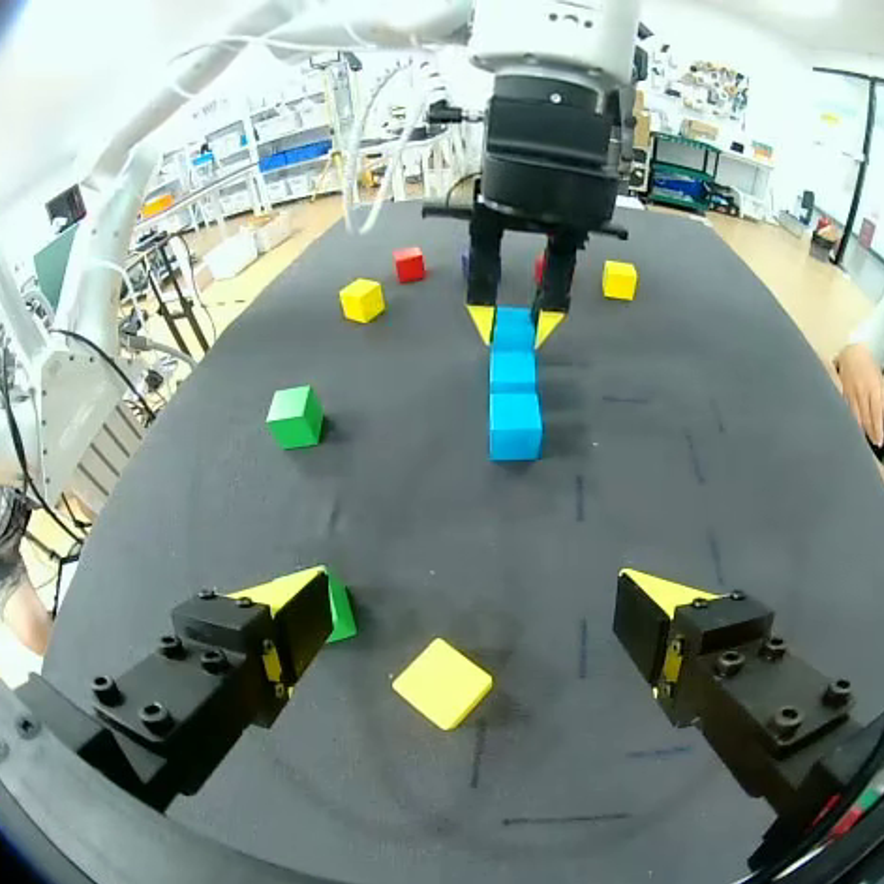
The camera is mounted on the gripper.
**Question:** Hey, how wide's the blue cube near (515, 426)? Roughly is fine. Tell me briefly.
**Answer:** The physical width of the blue cube near (515, 426) comes out to 3 cm.

